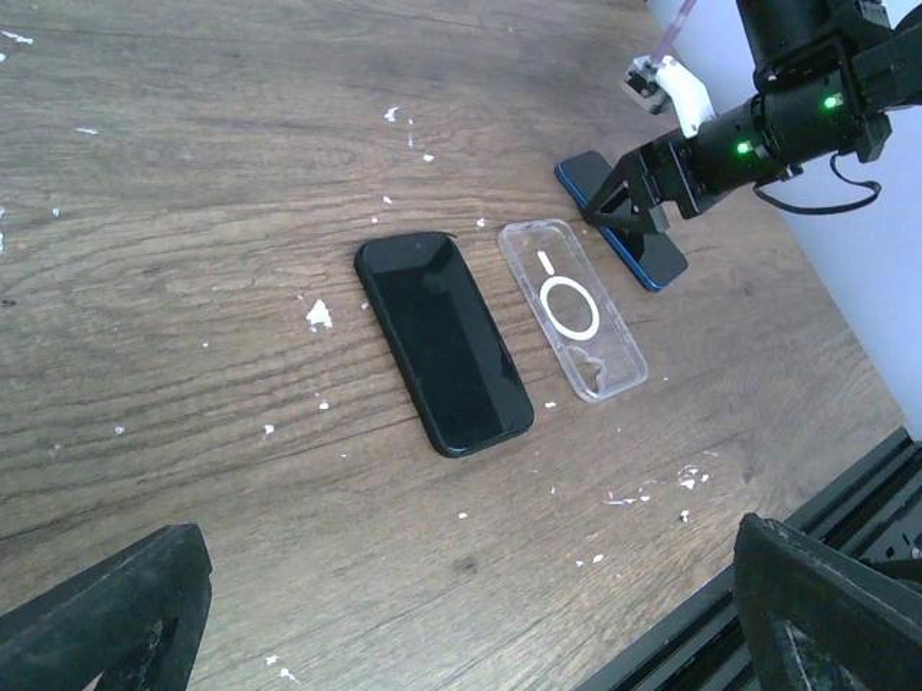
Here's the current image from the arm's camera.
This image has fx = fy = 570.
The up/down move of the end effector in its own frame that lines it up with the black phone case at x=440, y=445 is 12.1 cm down.
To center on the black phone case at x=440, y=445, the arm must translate left.
